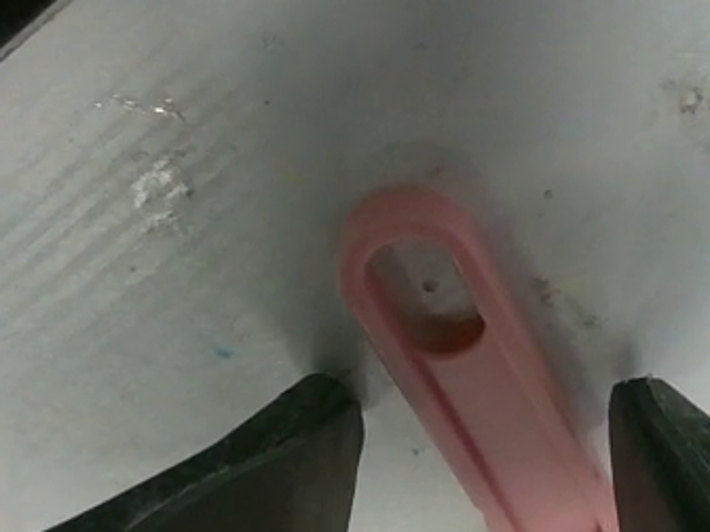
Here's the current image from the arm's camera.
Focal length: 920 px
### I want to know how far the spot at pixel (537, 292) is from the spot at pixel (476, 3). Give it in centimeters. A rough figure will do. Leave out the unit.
5

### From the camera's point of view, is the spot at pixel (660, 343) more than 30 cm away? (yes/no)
No

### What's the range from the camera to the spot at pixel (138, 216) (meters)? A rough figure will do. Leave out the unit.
0.13

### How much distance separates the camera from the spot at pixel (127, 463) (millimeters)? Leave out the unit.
163

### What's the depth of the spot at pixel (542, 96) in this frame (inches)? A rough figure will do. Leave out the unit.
5

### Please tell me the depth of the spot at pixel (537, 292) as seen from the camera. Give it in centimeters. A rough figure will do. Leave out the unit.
14

